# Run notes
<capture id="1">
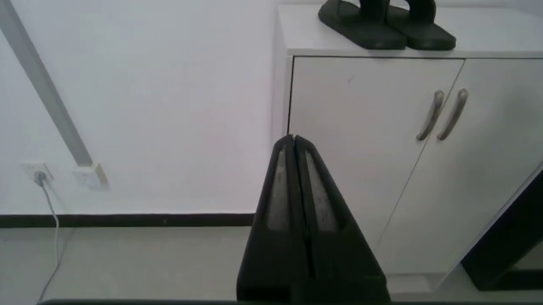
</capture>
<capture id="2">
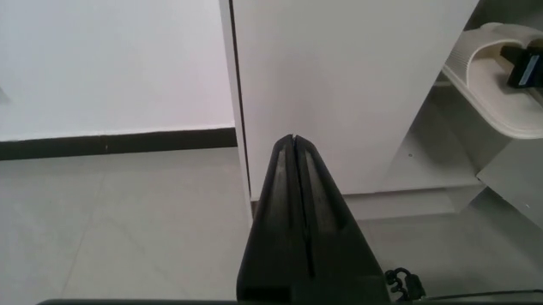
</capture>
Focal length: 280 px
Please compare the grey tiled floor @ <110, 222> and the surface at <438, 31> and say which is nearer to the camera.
the surface at <438, 31>
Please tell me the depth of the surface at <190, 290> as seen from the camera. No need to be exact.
46 centimetres
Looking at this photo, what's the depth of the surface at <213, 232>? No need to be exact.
52 centimetres
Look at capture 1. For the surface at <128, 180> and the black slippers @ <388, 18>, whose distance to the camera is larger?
the surface at <128, 180>
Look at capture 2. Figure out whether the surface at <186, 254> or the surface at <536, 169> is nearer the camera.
the surface at <536, 169>
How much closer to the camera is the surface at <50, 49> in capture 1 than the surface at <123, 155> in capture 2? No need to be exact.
10 centimetres
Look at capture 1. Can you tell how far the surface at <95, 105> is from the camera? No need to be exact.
59 centimetres
